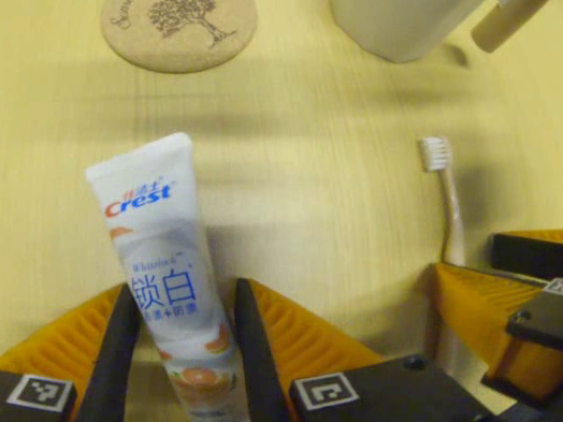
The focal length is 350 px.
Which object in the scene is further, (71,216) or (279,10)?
(279,10)

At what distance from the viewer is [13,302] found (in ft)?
0.446

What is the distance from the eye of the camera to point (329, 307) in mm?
181

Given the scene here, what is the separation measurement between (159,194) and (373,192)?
12.4 centimetres

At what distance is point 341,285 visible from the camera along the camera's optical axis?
0.603 ft

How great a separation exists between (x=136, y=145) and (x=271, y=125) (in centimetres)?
7.3

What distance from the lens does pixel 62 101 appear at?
150mm

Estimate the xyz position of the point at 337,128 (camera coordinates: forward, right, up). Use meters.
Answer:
(0.190, 0.034, 0.052)

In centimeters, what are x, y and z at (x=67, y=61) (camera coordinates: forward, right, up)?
(15.1, -12.1, 9.6)

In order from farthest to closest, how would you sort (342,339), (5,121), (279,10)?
(279,10) > (5,121) > (342,339)

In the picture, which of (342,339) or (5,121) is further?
(5,121)

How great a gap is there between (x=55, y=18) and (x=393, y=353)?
0.324m

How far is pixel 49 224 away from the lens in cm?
14.5

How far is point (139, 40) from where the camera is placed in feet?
0.533

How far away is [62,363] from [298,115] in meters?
0.172

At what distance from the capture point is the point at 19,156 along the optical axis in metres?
0.141

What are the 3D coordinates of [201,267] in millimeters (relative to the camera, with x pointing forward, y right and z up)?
(122, -28, -24)

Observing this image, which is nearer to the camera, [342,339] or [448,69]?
[342,339]

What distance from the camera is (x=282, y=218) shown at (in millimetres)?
178

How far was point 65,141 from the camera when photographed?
14.9 centimetres

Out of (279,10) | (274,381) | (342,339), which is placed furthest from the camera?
(279,10)

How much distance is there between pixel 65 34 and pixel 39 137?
0.261 feet
